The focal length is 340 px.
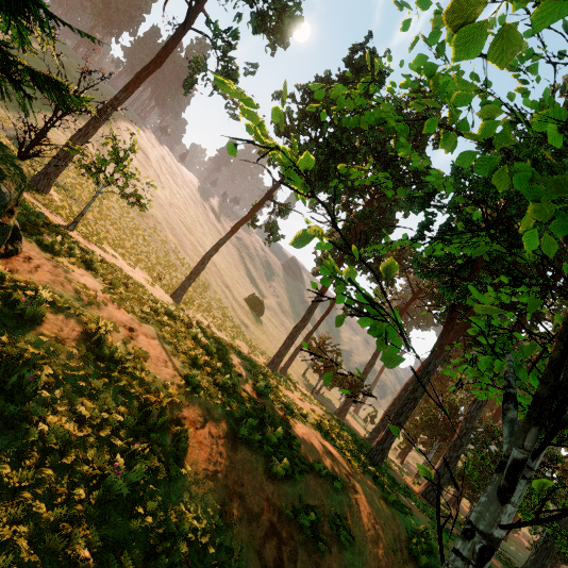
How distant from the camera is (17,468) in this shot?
4.19m

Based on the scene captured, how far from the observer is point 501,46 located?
2.65 metres

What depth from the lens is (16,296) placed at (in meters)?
6.41

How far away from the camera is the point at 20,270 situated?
7514 millimetres

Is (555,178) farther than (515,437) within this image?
No

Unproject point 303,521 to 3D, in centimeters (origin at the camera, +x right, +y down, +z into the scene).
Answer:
(48, 594, 817)

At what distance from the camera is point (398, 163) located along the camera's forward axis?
28143mm

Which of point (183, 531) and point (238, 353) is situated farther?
point (238, 353)

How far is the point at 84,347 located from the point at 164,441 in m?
2.60

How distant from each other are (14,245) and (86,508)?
6410 mm

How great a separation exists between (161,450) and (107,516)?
1.69 metres

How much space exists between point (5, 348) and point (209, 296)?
1230 inches

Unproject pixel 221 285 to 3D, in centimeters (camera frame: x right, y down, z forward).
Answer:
(-871, 37, 4662)

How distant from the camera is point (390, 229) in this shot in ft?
118

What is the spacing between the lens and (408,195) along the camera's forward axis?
1952 cm

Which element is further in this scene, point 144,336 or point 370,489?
point 370,489

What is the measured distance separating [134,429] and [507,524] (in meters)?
5.94

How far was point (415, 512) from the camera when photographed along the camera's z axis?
12.9 m

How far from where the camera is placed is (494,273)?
60.9 ft

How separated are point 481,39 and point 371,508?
11987 mm

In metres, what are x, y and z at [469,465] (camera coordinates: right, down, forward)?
(1.67, 1.65, 3.08)

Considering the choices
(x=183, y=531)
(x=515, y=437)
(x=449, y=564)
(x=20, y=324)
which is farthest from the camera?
(x=20, y=324)

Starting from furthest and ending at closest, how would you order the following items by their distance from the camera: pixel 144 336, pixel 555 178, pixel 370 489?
pixel 370 489 → pixel 144 336 → pixel 555 178
